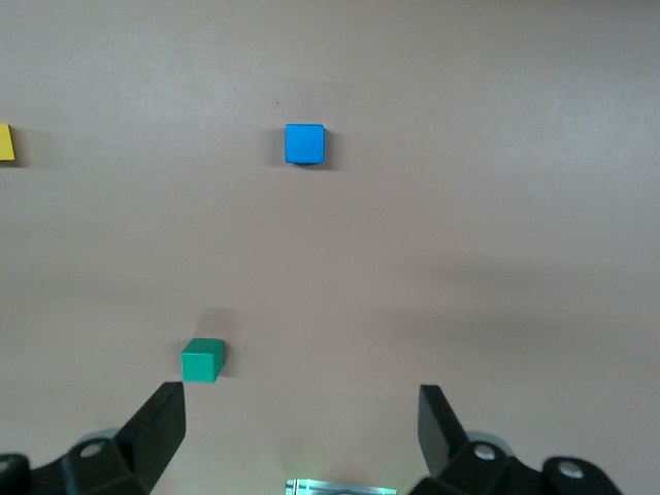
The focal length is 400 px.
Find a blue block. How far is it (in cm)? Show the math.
Pixel: (303, 138)
Edge pixels: (304, 124), (304, 164)
Size in pixels = 164 - 124 = 40 px
Physical size ~ 5.1 cm
Distance = focal length * physical size / size in pixels = 400 * 5.1 / 40 = 51.0 cm
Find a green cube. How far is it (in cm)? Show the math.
Pixel: (202, 356)
Edge pixels: (202, 338), (202, 382)
Size in pixels = 382 - 338 = 44 px
Physical size ~ 6.7 cm
Distance = focal length * physical size / size in pixels = 400 * 6.7 / 44 = 60.9 cm
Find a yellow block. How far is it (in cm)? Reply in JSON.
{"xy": [5, 138], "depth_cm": 56.0}
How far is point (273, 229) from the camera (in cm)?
59.8
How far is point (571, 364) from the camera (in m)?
0.640
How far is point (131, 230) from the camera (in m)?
0.601
